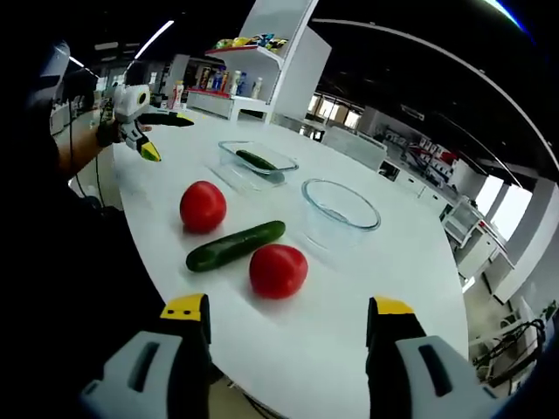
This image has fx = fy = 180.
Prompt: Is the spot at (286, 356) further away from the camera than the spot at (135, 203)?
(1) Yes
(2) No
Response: (2)

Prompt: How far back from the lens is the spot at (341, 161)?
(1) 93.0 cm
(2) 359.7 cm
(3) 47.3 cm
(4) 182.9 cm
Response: (1)

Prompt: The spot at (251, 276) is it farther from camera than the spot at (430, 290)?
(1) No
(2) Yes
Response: (1)

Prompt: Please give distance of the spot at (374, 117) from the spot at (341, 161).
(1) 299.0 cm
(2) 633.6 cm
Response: (2)

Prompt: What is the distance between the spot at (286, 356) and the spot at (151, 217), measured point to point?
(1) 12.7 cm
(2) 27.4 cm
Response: (2)

